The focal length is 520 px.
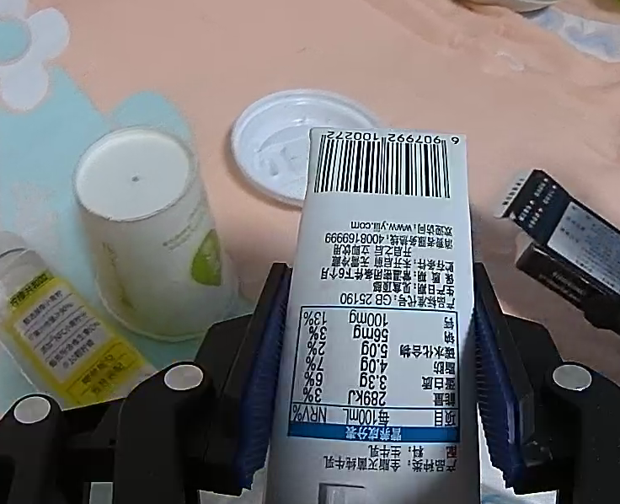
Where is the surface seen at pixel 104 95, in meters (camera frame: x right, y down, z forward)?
(-0.149, -0.104, 0.338)

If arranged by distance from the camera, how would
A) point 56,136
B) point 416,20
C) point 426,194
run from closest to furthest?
point 426,194 → point 56,136 → point 416,20

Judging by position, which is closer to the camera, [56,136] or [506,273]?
[506,273]

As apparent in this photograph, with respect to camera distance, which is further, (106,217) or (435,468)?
(106,217)

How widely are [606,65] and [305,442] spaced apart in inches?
18.20

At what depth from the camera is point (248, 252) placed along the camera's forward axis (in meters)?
0.28

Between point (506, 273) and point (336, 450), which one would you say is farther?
point (506, 273)

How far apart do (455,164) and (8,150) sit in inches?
11.91

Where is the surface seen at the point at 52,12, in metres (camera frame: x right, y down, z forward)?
(-0.195, -0.162, 0.318)

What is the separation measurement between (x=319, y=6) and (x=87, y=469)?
0.39 meters

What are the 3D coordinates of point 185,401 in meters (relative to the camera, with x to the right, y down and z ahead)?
(-0.020, 0.024, 0.080)

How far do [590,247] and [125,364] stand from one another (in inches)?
8.09

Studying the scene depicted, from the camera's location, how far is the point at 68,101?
328mm

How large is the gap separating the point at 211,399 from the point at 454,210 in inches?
2.57

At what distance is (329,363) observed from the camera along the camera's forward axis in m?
0.10

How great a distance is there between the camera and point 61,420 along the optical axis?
0.08 m

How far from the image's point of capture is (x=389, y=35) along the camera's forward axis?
0.39m

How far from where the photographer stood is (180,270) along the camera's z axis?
0.21 m

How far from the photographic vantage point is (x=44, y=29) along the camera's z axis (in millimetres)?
317

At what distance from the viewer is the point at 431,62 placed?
38.1cm

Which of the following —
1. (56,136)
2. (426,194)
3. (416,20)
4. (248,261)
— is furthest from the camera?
(416,20)

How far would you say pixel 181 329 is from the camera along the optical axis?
0.24 metres

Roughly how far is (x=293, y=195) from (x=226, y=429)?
0.22 m
